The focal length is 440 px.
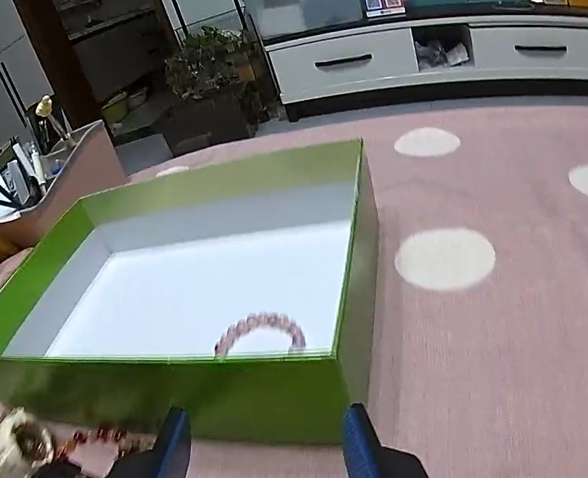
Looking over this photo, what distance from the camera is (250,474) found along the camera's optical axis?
20.1 centimetres

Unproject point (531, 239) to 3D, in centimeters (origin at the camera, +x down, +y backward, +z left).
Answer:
(-0.6, -29.2, -17.6)

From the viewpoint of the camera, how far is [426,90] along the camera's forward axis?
1.744 metres

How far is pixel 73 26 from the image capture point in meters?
3.248

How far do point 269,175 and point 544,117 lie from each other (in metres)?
0.346

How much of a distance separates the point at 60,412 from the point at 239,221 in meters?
0.215

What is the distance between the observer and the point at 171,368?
18.2 centimetres

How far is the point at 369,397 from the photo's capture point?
22.4 cm

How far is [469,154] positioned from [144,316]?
1.121ft

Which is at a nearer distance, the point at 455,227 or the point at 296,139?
the point at 455,227

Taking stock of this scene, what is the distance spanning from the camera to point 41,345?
322 millimetres

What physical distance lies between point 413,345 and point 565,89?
1881 millimetres

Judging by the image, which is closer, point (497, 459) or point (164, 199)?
point (497, 459)

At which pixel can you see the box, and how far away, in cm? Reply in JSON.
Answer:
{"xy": [205, 392], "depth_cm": 18.9}

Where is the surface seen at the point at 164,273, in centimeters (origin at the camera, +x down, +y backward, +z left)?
(2.9, -37.4, 11.4)

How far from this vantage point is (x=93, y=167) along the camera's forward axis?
550mm

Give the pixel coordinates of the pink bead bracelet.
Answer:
[260,330]

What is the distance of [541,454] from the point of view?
167mm

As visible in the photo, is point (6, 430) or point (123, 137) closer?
point (6, 430)
